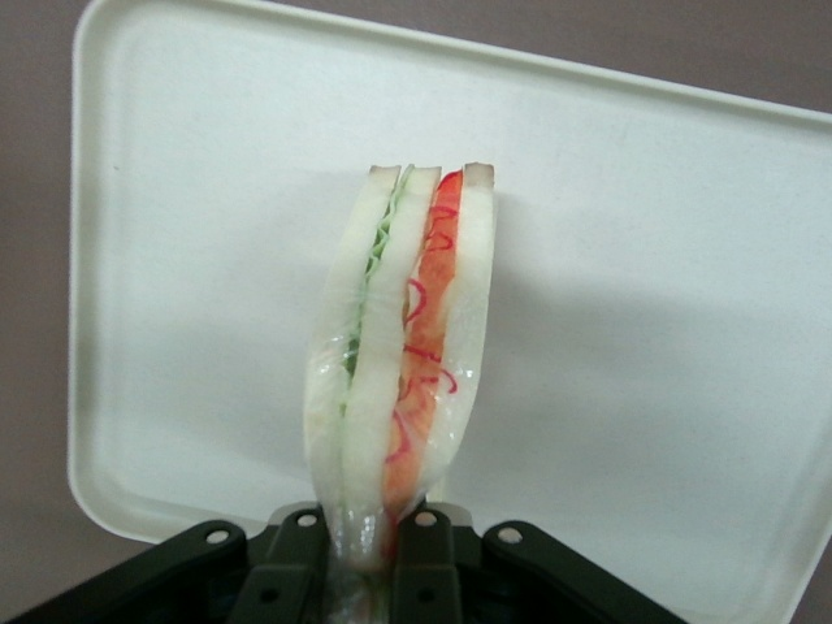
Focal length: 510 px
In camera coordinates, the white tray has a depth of 24 cm.
